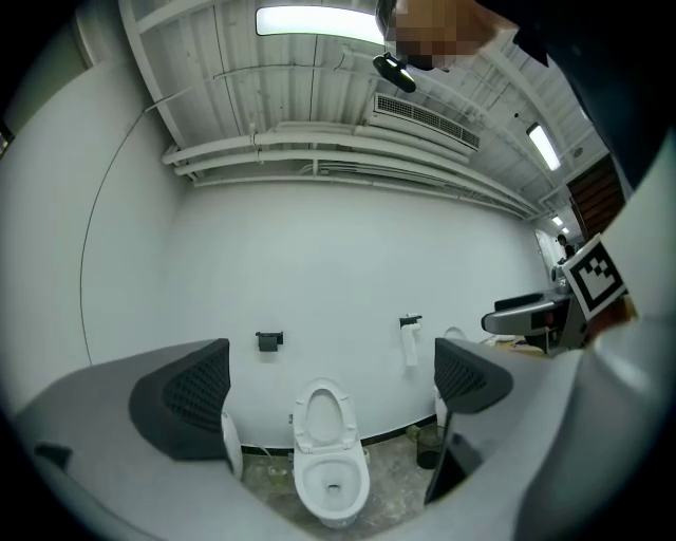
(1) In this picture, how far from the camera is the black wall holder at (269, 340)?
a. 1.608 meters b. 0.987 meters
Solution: b
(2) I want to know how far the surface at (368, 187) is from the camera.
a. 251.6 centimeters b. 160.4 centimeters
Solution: b
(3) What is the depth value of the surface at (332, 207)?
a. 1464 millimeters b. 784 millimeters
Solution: a
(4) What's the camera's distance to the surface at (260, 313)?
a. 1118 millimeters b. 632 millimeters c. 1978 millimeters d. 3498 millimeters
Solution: a
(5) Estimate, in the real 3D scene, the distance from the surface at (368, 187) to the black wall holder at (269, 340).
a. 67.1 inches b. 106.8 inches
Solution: a
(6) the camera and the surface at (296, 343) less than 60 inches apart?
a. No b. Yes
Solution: b
